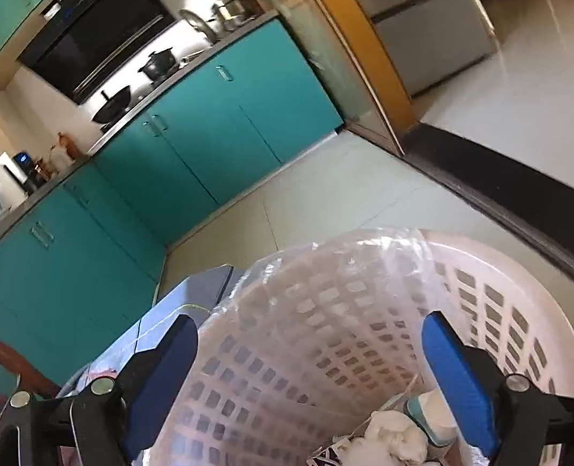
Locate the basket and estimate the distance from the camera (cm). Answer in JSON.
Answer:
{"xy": [264, 397], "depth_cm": 27.8}

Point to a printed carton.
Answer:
[333, 464]

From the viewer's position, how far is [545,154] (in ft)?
2.625

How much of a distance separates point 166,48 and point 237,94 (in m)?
0.712

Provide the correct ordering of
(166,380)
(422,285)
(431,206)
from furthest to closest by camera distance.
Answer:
(431,206) > (422,285) > (166,380)

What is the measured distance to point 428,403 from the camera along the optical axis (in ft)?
0.812

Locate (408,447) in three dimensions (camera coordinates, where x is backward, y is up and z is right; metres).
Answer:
(-0.220, -0.181, 0.099)

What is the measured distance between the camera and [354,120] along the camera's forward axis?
159.3cm

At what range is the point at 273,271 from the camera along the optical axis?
26.8cm

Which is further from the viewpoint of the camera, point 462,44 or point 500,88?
point 462,44

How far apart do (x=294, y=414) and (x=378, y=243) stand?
19.1 centimetres

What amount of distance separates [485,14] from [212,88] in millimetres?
2000

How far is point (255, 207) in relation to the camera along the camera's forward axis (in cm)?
170.0

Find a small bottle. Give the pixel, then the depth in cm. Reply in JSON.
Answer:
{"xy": [430, 413], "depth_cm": 23.7}

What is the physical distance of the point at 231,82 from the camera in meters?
1.576

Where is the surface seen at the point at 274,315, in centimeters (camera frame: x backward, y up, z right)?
(-27.9, -7.1, -1.1)

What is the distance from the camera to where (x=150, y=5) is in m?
1.554

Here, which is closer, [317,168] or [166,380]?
[166,380]

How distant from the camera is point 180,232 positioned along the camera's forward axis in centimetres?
190.1

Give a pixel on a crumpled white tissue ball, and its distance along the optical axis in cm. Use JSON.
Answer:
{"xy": [382, 461], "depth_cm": 21.7}

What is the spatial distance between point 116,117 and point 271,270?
1894 millimetres
